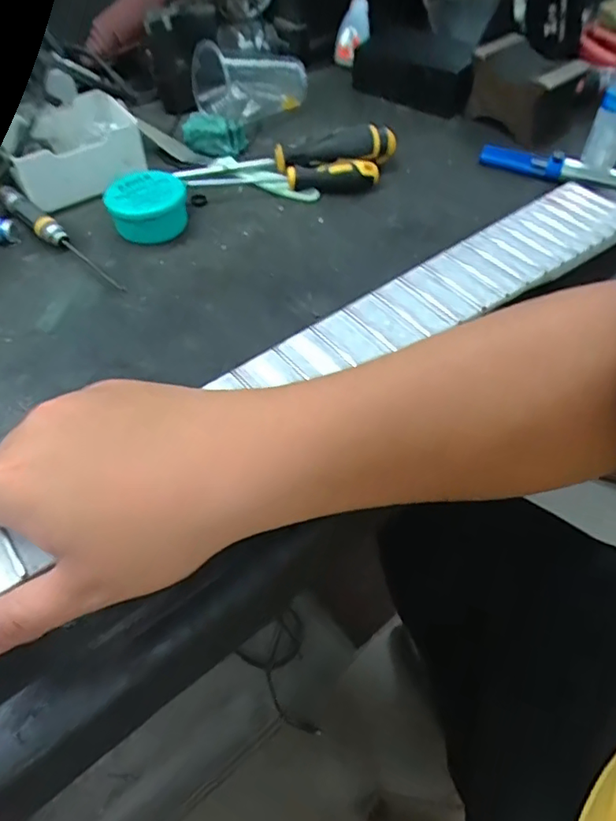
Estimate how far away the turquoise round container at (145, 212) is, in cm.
45.9
